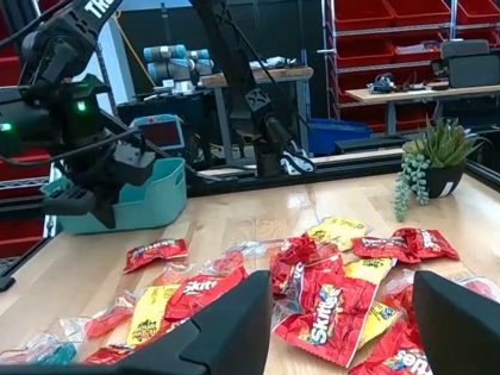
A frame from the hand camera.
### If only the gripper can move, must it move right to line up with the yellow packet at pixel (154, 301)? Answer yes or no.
No

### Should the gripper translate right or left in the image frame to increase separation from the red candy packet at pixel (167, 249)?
Right

